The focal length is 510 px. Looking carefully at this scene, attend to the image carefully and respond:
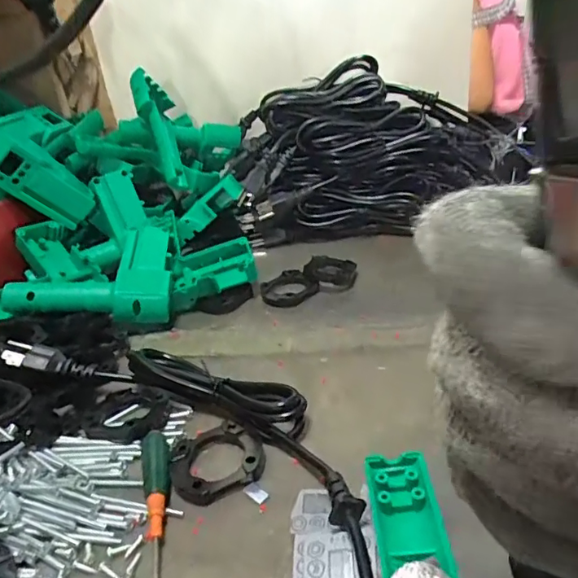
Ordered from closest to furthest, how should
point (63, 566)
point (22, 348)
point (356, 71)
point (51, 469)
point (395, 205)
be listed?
1. point (63, 566)
2. point (51, 469)
3. point (22, 348)
4. point (395, 205)
5. point (356, 71)

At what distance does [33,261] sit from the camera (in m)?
0.530

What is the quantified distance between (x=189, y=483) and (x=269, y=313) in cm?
20.5

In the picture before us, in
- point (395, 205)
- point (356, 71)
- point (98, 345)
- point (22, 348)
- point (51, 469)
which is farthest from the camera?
point (356, 71)

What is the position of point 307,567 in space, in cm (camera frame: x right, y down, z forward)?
(0.9, 14.2, 26.1)

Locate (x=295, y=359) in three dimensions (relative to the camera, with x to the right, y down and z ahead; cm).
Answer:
(0.5, 5.8, 41.9)

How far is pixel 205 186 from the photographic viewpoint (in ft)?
2.125

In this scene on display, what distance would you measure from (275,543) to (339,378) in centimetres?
14.0

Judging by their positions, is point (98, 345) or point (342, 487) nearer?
point (342, 487)

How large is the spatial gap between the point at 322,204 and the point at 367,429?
13.07 inches

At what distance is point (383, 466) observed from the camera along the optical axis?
0.285 meters

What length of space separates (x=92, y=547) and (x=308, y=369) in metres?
0.192

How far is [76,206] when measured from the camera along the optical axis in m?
0.564

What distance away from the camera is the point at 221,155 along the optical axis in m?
0.672

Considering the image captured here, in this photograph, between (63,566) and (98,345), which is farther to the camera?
(98,345)

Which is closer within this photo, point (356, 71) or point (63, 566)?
point (63, 566)

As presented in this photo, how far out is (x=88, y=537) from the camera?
0.950 ft

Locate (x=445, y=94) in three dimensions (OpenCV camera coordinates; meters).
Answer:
(0.396, -0.493, 1.289)

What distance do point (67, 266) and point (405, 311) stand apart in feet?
1.205

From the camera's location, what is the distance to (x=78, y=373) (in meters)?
0.390

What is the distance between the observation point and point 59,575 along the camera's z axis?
0.271 metres

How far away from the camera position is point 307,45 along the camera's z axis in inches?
43.84

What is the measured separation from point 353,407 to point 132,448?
0.507 ft
